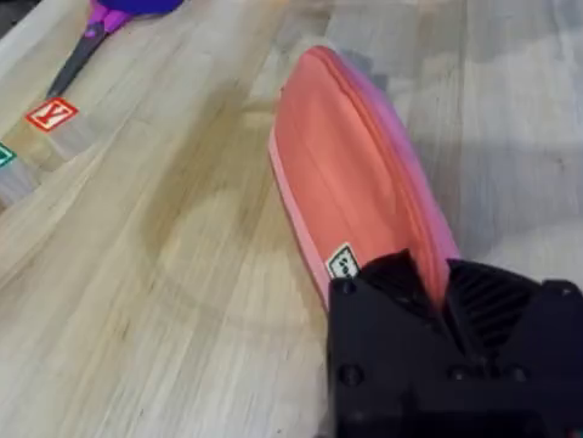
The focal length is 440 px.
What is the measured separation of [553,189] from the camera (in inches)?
12.13

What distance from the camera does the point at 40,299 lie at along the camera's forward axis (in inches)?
11.57

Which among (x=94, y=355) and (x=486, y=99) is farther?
(x=486, y=99)

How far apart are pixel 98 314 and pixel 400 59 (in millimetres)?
324

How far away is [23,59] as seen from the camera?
1.454 ft

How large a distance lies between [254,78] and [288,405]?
280mm

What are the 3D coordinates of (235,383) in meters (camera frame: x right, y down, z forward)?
(-0.032, 0.093, 0.252)

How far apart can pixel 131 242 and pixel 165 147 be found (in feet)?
0.289

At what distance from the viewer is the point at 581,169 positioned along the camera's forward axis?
0.316 m

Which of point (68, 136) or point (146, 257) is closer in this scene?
point (146, 257)

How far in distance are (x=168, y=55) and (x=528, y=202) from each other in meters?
0.343

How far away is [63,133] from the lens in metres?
0.349

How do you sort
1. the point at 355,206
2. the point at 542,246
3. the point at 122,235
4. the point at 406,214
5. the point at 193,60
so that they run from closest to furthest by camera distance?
the point at 406,214 → the point at 355,206 → the point at 542,246 → the point at 122,235 → the point at 193,60

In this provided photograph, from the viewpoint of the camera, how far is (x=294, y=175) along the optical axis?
0.249 m

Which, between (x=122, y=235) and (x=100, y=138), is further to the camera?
(x=100, y=138)

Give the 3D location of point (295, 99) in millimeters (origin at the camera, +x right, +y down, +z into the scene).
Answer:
(3, -68, 254)

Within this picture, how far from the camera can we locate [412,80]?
38.4cm

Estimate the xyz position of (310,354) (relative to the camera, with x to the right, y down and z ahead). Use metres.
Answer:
(0.011, 0.079, 0.257)

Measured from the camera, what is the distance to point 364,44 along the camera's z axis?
1.372ft

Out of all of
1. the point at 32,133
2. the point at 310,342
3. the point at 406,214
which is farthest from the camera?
the point at 32,133

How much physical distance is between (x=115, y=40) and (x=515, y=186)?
0.391m

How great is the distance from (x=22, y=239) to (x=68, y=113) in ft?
0.324

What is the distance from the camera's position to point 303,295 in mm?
279
